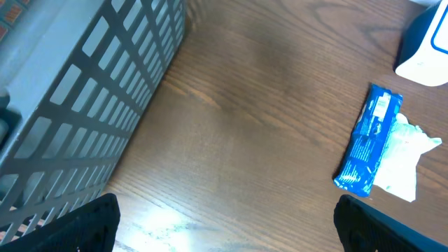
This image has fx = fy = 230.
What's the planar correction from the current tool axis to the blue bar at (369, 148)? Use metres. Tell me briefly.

Move 0.235 metres right and 0.122 metres down.

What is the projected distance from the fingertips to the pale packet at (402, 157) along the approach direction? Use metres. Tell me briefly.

0.242 metres more.

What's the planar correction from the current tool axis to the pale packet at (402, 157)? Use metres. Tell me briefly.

The gripper should go 0.293 metres right and 0.139 metres down.

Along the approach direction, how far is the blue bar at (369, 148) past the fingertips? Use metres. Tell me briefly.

Close to 0.244 metres.

